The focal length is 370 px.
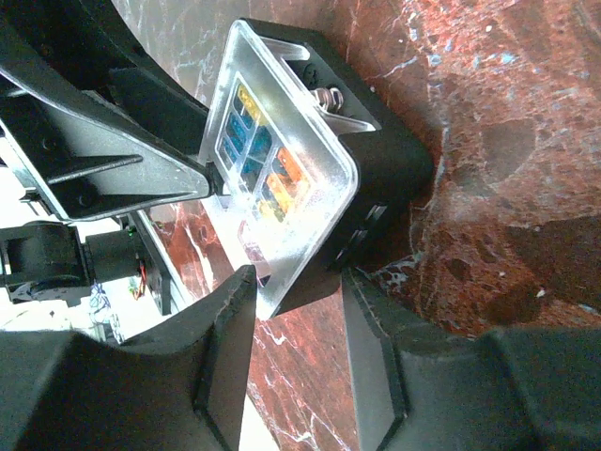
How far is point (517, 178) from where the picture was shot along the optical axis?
95mm

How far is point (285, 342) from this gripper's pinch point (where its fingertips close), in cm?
8.3

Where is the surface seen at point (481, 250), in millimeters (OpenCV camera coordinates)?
(52, 6, 107)

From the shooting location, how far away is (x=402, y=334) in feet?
0.259

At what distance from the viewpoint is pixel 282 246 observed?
0.434 feet

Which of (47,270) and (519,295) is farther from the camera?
(47,270)

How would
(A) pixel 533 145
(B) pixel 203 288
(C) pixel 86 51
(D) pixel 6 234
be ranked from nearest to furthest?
(A) pixel 533 145, (C) pixel 86 51, (B) pixel 203 288, (D) pixel 6 234

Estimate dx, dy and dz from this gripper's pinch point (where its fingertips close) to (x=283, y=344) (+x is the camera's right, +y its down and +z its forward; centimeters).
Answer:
(-0.6, 5.1, 7.0)

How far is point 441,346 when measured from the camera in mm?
68

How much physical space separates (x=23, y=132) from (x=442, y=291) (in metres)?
0.170

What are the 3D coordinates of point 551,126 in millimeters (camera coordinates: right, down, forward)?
(59, -24, 87)

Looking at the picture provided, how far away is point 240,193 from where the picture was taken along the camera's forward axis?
5.92 inches

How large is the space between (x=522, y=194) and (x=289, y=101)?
71mm

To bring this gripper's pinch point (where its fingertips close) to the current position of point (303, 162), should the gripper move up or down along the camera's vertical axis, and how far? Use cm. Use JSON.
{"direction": "up", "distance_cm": 3.9}

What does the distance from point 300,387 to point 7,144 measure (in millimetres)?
182

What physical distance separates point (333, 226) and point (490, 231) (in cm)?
4.4

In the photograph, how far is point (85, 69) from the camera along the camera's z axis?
0.186m

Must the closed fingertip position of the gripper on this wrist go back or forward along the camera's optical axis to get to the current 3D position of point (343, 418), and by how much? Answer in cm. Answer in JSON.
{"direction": "forward", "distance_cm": 3.2}

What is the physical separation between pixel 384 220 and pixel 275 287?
0.157 feet

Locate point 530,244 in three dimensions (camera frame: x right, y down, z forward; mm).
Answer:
(59, 4, 95)

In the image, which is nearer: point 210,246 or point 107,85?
point 107,85

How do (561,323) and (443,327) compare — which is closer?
(561,323)

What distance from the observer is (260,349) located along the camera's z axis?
24.5 cm

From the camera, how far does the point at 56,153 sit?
0.508 feet

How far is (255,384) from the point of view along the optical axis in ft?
0.864

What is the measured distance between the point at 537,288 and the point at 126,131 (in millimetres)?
151

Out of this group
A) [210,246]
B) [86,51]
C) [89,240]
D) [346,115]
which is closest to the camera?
[346,115]
